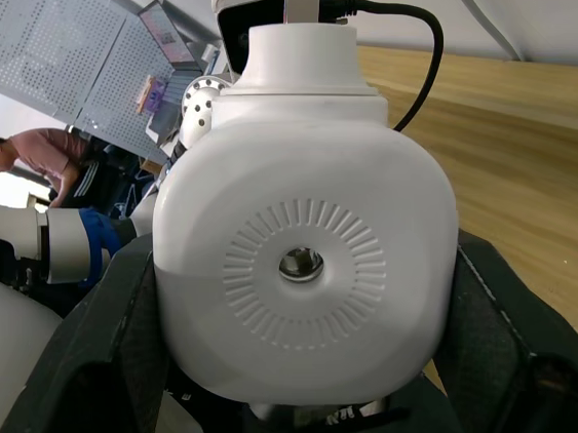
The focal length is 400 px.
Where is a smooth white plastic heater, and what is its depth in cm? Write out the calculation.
Pixel: (305, 222)
Edges: (305, 24), (305, 404)
Apparent size = 404 - 24 = 380 px
True size ≈ 7.3 cm
Distance from the camera = focal length * true size / apparent size = 400 * 7.3 / 380 = 7.7 cm
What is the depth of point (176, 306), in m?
0.074
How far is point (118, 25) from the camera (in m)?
1.223
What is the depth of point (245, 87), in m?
0.078
